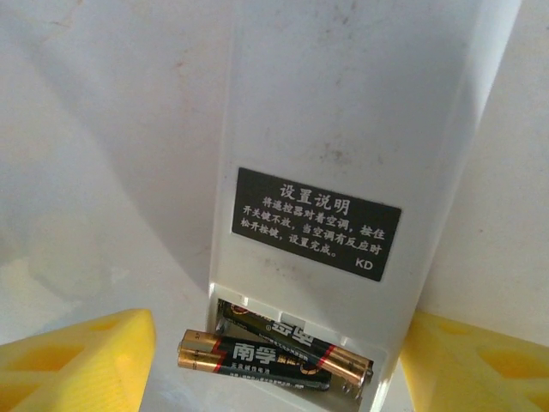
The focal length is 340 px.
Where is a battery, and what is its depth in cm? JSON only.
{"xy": [324, 355], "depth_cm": 8.2}
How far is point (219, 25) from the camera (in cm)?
8.9
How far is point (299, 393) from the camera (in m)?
0.092
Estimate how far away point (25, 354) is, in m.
0.067
